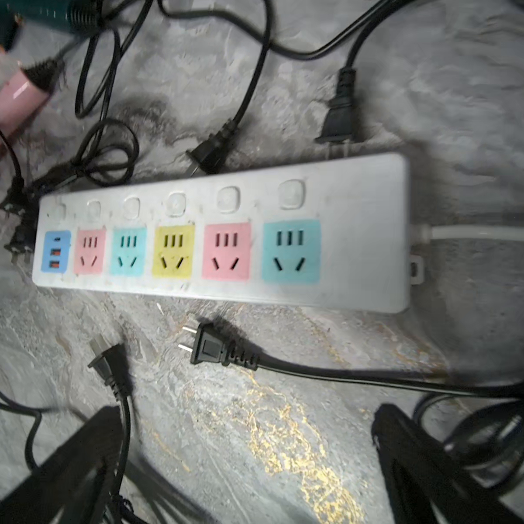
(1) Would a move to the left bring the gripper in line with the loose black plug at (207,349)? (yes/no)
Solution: yes
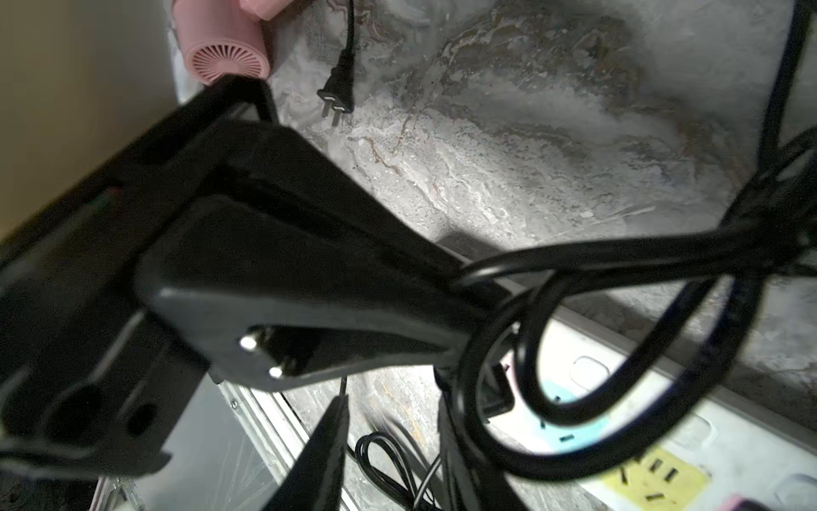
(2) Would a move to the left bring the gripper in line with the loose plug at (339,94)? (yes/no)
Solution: yes
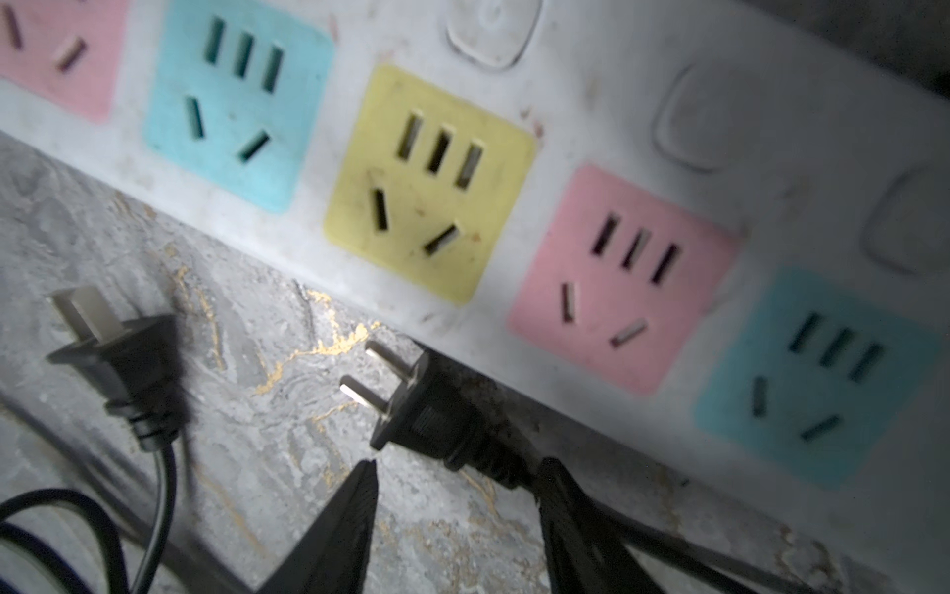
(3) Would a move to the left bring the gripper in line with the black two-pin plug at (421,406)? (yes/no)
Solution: yes
